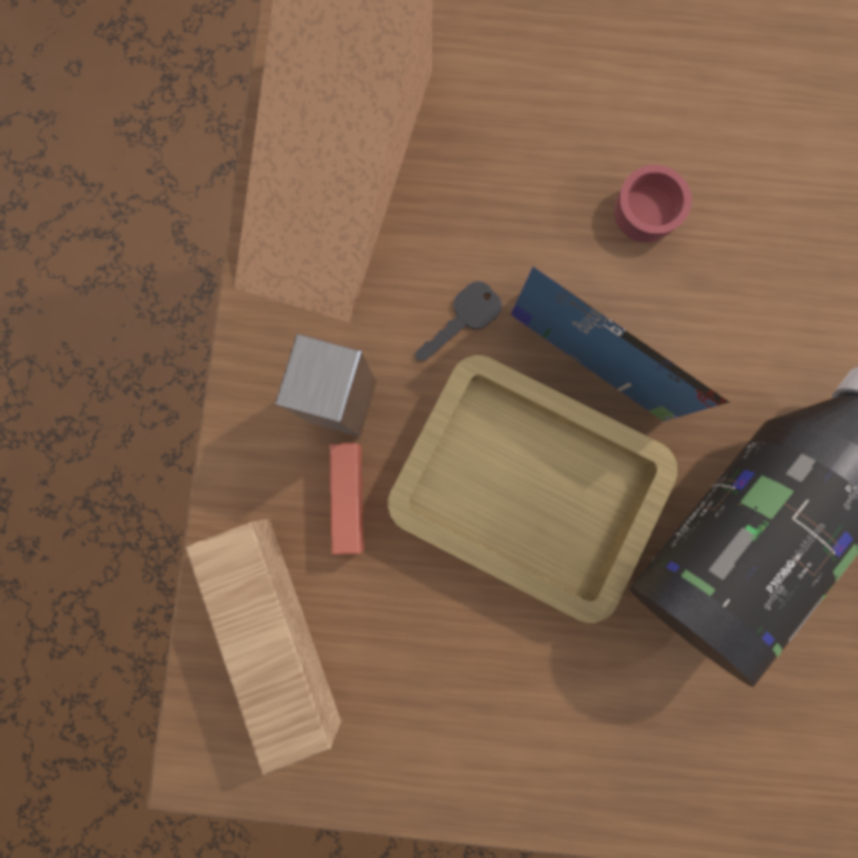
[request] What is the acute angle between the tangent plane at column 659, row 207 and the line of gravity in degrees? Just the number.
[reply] 90
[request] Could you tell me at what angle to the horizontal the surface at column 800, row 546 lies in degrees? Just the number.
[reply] 3
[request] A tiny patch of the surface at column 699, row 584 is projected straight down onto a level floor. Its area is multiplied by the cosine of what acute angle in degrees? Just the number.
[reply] 41
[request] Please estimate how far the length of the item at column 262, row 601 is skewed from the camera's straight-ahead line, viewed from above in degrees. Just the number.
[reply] 20
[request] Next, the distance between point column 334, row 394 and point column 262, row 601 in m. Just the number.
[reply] 0.10
